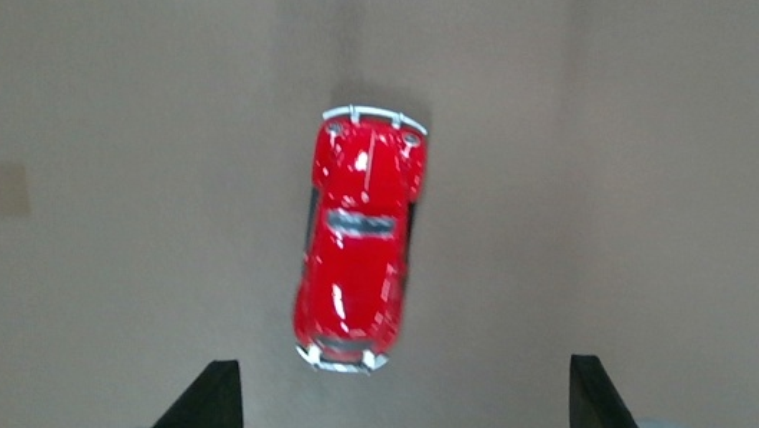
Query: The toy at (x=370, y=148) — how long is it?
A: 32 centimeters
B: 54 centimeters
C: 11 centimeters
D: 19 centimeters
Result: C
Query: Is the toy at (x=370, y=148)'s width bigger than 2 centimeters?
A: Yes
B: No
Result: A
